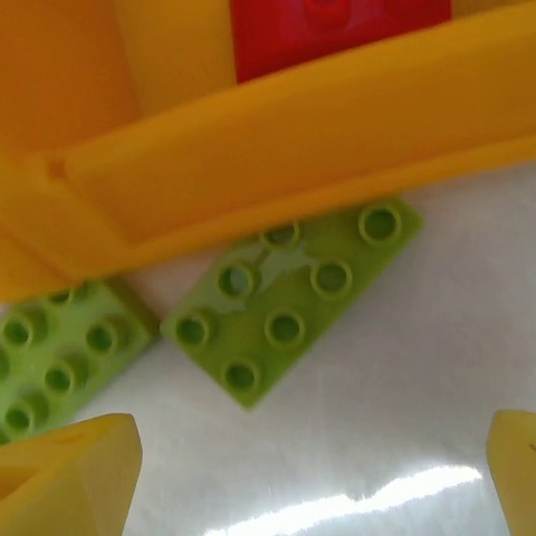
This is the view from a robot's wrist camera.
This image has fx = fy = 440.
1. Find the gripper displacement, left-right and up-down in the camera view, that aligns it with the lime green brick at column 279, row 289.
0.3 in left / 0.8 in up.
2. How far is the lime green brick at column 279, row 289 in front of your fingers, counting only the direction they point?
1.0 in.
